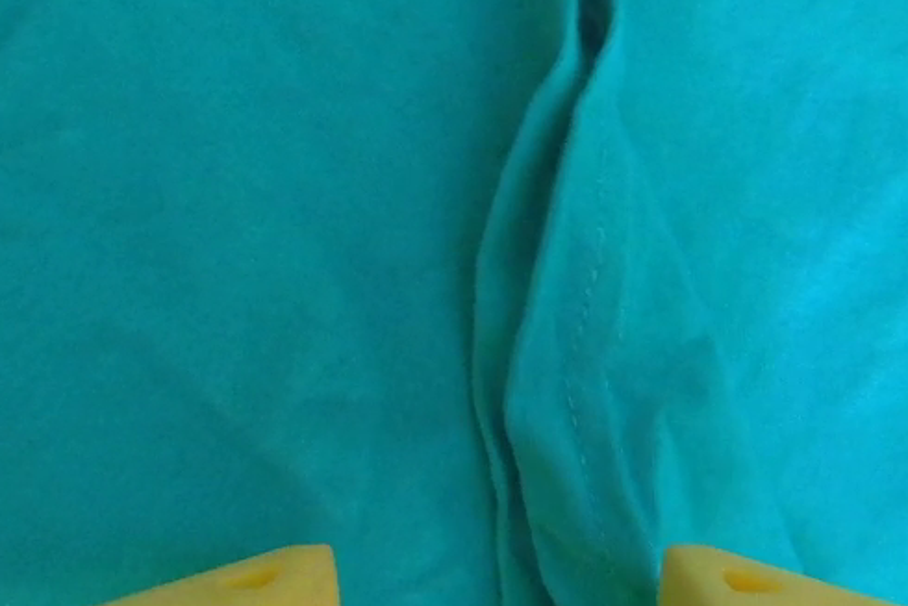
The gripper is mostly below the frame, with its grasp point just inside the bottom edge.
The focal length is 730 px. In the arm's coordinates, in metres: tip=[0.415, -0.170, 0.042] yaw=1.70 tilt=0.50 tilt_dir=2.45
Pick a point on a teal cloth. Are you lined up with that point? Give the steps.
Teal cloth: pixel (504, 232)
Where the gripper would land: (446, 524)
Gap right in the image: about 0.009 m
Gap up in the image: about 0.045 m
Image right, in the arm's axes = (cos(yaw), sin(yaw)) = (cos(1.70), sin(1.70)) = (-0.129, 0.992)
Image up, in the arm's axes = (-sin(yaw), cos(yaw)) = (-0.992, -0.129)
Move = gap right * image right + gap up * image up = 0.009 * (-0.129, 0.992) + 0.045 * (-0.992, -0.129) = (-0.046, 0.003) m
Goal = tip + move = (0.415, -0.170) + (-0.046, 0.003) = (0.369, -0.167) m
Distance to move = sqrt((-0.046)^2 + 0.003^2) = 0.046 m
Lined up (within 0.02 m)? 0.046 >= 0.02, so no
